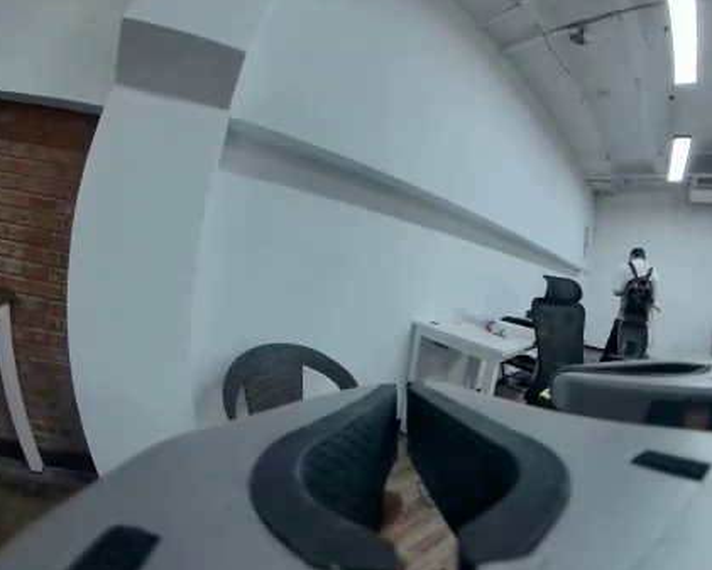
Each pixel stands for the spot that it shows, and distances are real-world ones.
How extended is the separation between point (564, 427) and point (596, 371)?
4.49 inches

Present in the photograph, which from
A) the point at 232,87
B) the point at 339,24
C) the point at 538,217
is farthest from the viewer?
the point at 538,217

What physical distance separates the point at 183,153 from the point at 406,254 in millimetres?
1143

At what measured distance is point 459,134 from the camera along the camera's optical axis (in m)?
1.305

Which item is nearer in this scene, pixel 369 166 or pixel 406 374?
pixel 369 166

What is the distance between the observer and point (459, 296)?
1.715 m

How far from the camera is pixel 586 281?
11.595 feet

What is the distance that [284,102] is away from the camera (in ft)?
2.695

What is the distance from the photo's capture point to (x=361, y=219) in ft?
4.068

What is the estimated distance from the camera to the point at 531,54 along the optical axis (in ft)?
4.655

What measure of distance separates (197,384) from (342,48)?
5.130ft

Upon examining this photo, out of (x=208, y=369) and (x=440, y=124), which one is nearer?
(x=208, y=369)

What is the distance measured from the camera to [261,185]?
0.988m

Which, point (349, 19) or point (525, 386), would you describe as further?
point (525, 386)

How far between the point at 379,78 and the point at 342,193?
599 mm

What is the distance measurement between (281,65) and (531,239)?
90.53 inches

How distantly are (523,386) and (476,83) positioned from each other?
270.2 centimetres

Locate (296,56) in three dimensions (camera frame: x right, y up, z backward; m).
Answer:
(-0.273, 0.897, -0.792)

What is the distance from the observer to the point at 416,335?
1492 mm

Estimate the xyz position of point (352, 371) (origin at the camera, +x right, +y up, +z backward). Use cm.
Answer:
(-2.4, -45.7, -134.1)

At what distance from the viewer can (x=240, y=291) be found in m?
1.018

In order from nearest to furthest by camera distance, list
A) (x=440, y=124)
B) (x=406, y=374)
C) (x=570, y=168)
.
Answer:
(x=440, y=124)
(x=406, y=374)
(x=570, y=168)

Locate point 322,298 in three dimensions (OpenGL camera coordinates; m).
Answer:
(-0.158, -0.064, -1.200)
